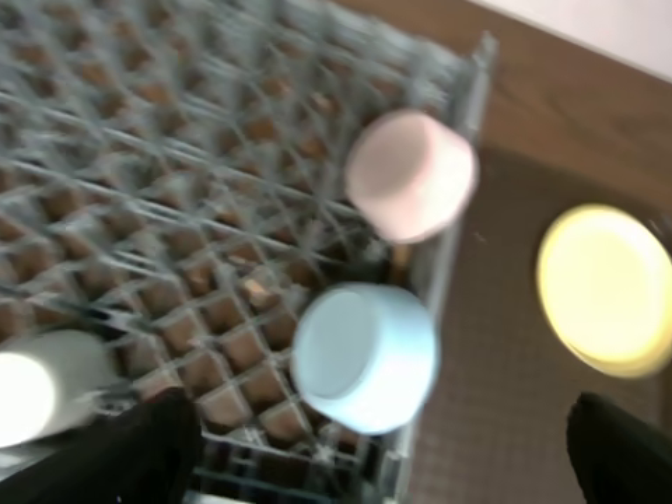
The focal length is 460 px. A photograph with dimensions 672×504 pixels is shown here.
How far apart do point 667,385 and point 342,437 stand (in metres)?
0.37

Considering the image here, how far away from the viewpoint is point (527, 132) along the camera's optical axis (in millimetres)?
529

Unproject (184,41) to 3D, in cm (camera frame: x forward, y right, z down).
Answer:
(47.0, -15.0, -21.1)

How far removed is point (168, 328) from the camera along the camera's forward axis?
40.7cm

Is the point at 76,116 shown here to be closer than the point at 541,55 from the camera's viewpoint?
Yes

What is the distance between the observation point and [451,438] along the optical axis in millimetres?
423

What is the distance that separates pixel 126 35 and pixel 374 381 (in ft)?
1.34

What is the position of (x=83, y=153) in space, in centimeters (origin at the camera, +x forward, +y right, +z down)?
(42.8, -22.3, -8.8)

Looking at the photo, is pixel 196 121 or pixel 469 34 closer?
pixel 196 121

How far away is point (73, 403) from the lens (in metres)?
0.31

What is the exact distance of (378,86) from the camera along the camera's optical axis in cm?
49.5

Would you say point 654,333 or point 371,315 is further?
point 654,333

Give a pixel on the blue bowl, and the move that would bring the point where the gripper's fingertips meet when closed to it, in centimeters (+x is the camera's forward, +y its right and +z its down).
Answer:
(367, 356), offset (21.9, 1.3, 3.8)

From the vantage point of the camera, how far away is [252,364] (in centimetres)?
41.0

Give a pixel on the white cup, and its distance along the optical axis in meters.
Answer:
(9, 396), 0.295 meters

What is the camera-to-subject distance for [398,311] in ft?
1.08

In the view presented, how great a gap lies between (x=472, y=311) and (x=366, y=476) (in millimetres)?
189

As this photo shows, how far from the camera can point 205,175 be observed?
0.44 metres

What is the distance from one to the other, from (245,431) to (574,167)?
1.531 ft
